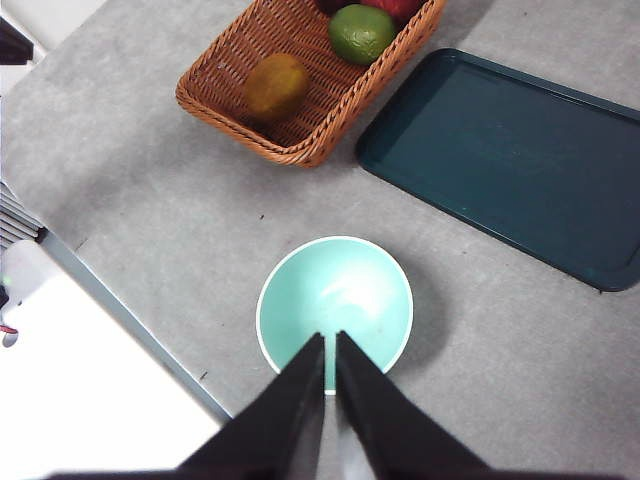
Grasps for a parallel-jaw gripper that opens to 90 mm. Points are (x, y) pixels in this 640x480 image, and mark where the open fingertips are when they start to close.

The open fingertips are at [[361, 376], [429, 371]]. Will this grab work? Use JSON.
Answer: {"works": false, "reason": "slips"}

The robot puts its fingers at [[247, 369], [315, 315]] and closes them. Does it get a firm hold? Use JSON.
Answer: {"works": true}

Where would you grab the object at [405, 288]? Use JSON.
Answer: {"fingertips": [[341, 229], [344, 292]]}

